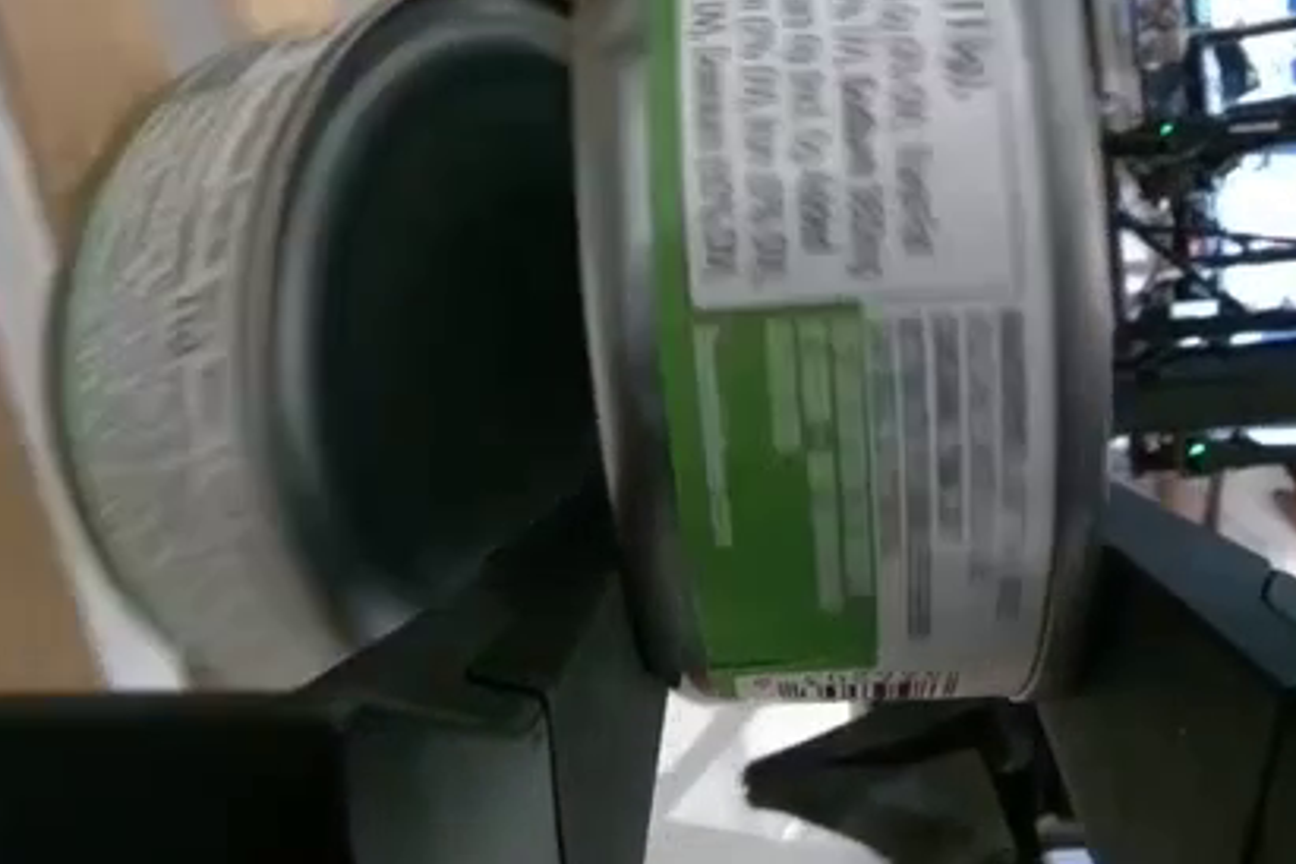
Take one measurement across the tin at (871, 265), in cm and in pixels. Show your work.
Physical size ≈ 3.5 cm
Opposite edges: (585, 282), (1104, 253)
Size in pixels = √((1104 − 585)² + (282 − 253)²) = 520 px
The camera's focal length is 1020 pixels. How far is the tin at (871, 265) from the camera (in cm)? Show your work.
Distance = focal length × physical size ÷ size in pixels = 1020 × 3.5 ÷ 520 = 6.9 cm
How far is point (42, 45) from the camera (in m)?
0.10
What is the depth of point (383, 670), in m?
0.06
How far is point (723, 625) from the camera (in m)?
0.07
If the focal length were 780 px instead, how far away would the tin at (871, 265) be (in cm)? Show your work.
Distance = focal length × physical size ÷ size in pixels = 780 × 3.5 ÷ 520 = 5.2 cm
